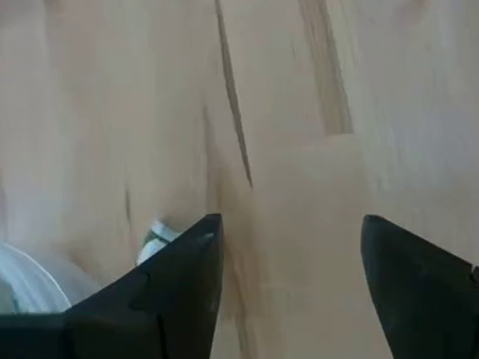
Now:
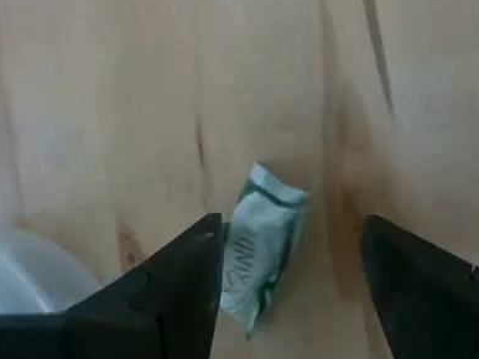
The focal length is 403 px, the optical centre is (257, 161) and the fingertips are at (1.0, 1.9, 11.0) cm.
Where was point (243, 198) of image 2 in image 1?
[146, 243]
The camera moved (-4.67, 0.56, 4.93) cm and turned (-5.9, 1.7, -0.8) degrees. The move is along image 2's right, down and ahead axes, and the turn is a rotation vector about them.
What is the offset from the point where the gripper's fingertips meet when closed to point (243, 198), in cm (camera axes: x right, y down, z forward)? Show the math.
Match in image 1: (146, 243)
Lens distortion: small
Without the rotation = (146, 243) rotated by (5.9, -1.7, 0.8) degrees = (134, 199)
Parallax in x = 134 − 243 = -109 px
Pixels from centre = 134 − 257 = -123 px
Depth = (focal length × move right − pixels from centre × move ahead) / parallax = (403 × (-4.67) − (-123) × 4.93) / (-109) = (-1882.01 − (-606.39)) / (-109) = -1275.62 / (-109) = 11.7 cm
Right of the camera = (x − centre x) × depth / focal length = (243 − 257) × 11.7 / 403 = -0.4 cm
Down from the camera = (y − centre y) × depth / focal length = (198 − 161) × 11.7 / 403 = 1.1 cm
From the fingertips = (right, down, depth) − fingertips = (-0.4, 1.1, 11.7) − (1.0, 1.9, 11.0) = (-1.4, -0.8, 0.7) cm
Between the fingers? maybe
